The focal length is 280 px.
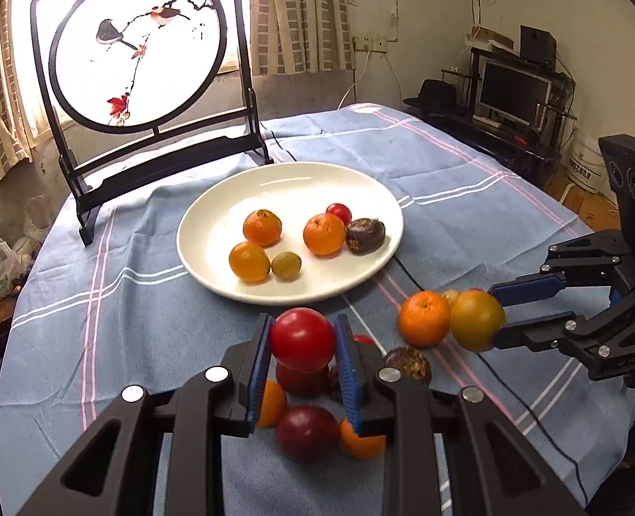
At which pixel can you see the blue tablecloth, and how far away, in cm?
(126,318), 21.7 cm

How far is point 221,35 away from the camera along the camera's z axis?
12.80 inches

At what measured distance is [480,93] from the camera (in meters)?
1.20

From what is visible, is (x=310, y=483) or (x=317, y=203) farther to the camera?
(x=317, y=203)

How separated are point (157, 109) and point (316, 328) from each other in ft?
1.44

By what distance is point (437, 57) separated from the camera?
113.4 centimetres

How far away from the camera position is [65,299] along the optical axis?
240 mm

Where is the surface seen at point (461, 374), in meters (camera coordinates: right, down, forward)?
(0.119, 0.096, 0.192)

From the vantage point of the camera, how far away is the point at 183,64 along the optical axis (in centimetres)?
32.5

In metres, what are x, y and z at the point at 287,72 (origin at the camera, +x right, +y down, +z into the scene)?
(-0.101, -0.673, 0.841)

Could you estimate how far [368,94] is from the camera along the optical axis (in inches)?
45.68

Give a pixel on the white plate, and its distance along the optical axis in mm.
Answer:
[216,210], 344 mm

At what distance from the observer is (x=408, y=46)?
1.08 meters

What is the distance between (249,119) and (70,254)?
38.2 cm

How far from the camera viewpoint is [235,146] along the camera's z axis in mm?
454

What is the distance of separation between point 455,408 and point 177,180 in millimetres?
519

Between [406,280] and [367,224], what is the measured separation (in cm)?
7.0

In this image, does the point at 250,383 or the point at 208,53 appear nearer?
the point at 250,383

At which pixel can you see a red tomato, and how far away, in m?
[302,339], 0.103 m

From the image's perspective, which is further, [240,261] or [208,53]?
[208,53]
